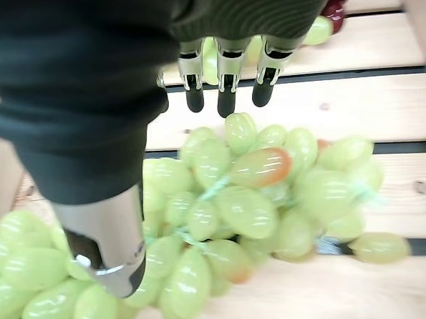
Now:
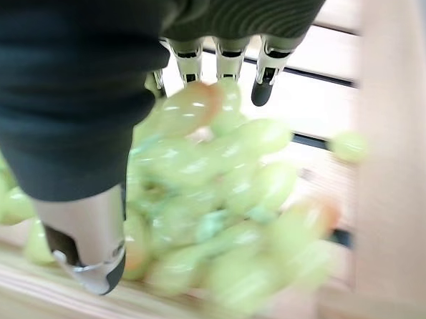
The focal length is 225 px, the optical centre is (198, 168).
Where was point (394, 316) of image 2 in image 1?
out of view
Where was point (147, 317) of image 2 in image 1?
out of view
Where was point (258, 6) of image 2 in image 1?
on the gripper
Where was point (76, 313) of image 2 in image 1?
out of view
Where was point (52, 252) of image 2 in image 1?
on the gripper
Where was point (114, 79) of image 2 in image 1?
on the gripper
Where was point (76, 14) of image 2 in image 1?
on the gripper
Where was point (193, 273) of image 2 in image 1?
out of view
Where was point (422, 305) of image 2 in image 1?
out of view
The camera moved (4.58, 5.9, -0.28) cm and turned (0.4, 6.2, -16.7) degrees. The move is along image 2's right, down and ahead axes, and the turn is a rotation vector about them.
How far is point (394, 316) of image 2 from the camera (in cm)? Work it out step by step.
In image 1: out of view, so can't triangulate
Depth ≈ 12.2 cm
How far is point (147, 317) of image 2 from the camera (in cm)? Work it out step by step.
In image 1: out of view, so can't triangulate
Depth ≈ 13.3 cm
